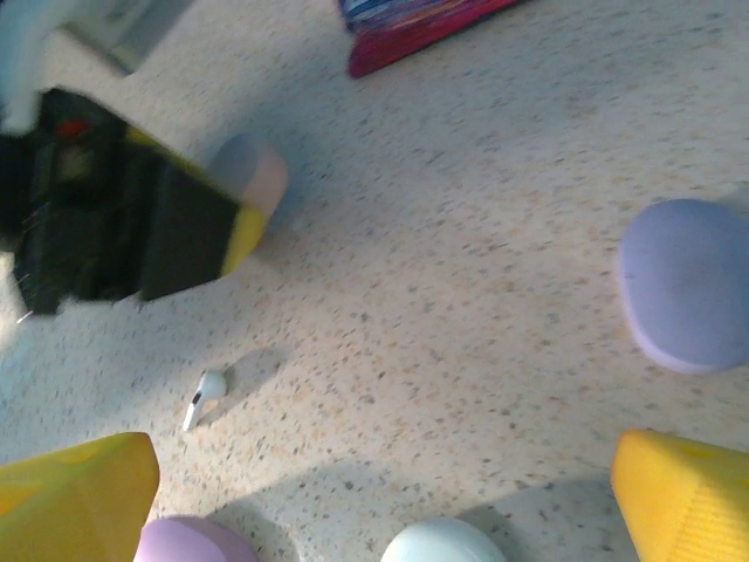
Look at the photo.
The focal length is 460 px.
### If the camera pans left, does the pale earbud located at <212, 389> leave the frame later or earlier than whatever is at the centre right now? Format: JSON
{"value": "later"}

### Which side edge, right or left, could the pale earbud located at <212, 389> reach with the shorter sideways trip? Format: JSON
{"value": "left"}

